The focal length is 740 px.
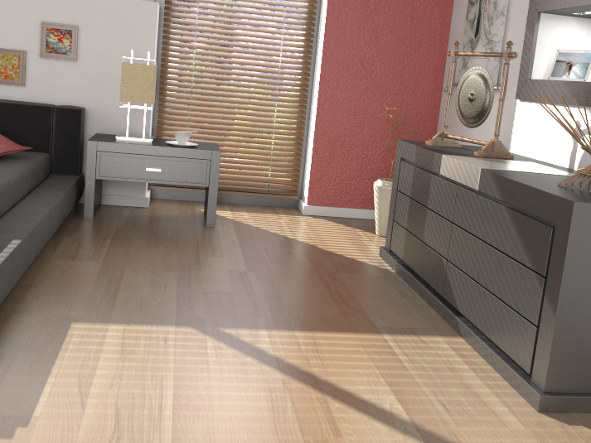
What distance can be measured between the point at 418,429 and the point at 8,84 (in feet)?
10.6

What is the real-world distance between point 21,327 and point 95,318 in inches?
9.6

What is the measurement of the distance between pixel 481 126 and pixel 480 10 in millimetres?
664

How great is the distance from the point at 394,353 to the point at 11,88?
2.87 m

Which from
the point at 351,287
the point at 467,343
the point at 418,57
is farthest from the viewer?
the point at 418,57

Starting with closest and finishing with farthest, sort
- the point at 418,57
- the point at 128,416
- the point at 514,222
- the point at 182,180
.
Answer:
the point at 128,416, the point at 514,222, the point at 182,180, the point at 418,57

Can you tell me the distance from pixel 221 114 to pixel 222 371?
2.75m

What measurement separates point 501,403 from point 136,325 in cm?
118

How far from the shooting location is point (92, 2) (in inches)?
163

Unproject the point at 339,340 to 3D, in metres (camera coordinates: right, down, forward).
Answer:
(0.15, 0.40, 2.50)

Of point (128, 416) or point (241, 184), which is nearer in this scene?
point (128, 416)

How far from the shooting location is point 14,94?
418 centimetres

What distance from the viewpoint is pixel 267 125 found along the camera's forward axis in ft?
15.5

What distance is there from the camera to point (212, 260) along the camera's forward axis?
11.1 feet

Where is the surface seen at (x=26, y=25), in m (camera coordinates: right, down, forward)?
(-1.51, -1.10, 4.11)

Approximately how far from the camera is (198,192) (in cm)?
476

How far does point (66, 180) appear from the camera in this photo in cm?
399

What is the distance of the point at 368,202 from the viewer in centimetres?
473

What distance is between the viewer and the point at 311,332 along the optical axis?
256cm

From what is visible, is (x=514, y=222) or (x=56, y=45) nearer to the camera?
(x=514, y=222)

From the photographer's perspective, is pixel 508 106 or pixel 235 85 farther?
pixel 235 85

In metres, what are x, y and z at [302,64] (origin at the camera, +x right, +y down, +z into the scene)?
(0.05, -1.00, 4.65)

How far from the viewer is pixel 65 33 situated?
163 inches
